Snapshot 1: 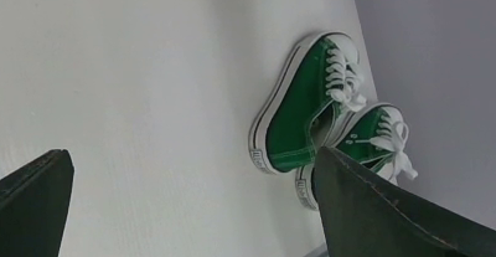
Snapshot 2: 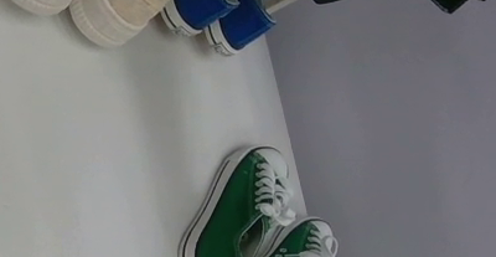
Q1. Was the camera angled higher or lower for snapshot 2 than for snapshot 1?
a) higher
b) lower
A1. a) higher

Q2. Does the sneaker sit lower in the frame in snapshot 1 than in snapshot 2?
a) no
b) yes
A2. a) no

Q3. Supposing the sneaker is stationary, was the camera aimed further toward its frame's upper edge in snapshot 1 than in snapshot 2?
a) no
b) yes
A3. a) no

